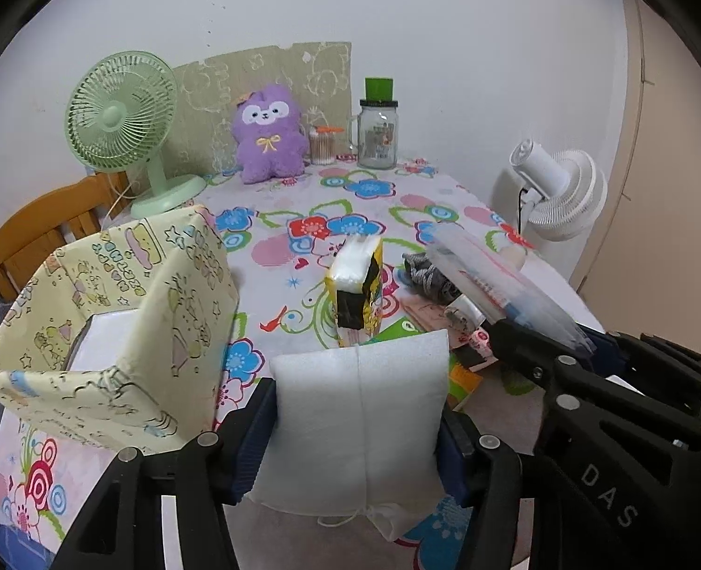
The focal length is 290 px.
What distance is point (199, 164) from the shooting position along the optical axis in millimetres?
563

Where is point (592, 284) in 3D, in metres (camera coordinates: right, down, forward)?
(1.074, -0.033, 0.940)

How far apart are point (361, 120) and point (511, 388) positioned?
0.499m

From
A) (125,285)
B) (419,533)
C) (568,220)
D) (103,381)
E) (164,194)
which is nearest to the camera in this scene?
(103,381)

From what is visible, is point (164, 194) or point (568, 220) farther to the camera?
point (568, 220)

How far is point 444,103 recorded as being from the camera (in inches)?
23.17

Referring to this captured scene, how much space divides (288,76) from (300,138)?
0.177 m

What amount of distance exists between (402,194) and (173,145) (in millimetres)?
526

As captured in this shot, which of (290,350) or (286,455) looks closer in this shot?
(286,455)

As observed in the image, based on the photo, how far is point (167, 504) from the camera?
11.0 centimetres

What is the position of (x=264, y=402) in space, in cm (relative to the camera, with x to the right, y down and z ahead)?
(-3.0, 4.0, 9.1)

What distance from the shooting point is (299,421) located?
3.71 inches

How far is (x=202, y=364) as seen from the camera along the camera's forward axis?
152mm

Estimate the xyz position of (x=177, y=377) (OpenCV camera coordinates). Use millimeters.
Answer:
(-87, 45, 121)

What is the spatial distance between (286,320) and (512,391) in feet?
0.609

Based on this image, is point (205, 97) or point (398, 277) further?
point (205, 97)

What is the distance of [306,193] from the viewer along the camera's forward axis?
43.9 centimetres

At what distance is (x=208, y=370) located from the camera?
160 mm

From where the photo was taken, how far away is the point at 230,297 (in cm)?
22.4

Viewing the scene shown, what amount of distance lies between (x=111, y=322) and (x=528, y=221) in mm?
881

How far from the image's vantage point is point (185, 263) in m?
0.147

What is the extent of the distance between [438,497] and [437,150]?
75.4 cm

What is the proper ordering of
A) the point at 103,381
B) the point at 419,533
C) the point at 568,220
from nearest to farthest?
the point at 103,381 → the point at 419,533 → the point at 568,220
